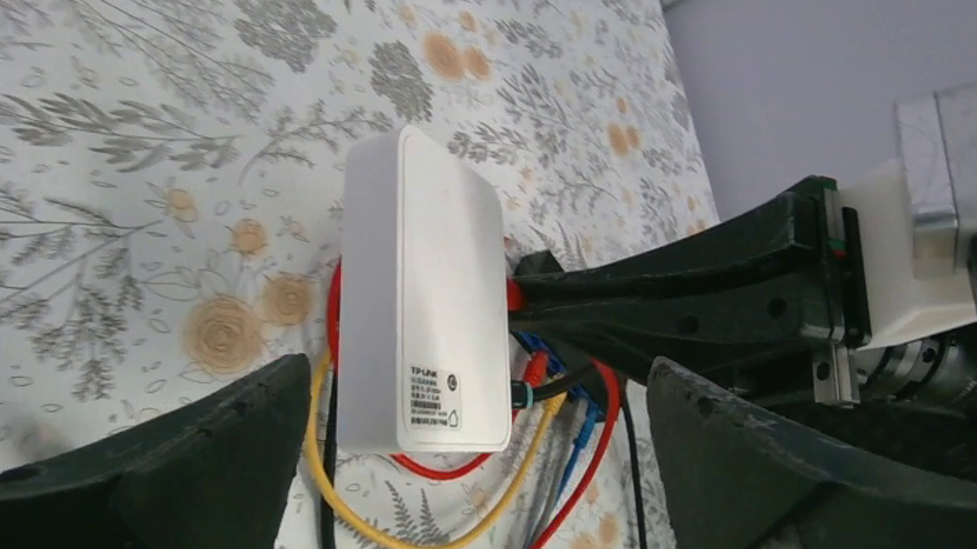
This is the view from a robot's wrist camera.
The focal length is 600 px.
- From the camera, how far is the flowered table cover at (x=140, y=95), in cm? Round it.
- 29 centimetres
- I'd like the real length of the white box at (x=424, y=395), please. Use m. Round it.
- 0.10 metres
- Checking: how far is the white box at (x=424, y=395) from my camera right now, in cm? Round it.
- 17 centimetres
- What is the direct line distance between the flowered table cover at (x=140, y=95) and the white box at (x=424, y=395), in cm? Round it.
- 23 centimetres
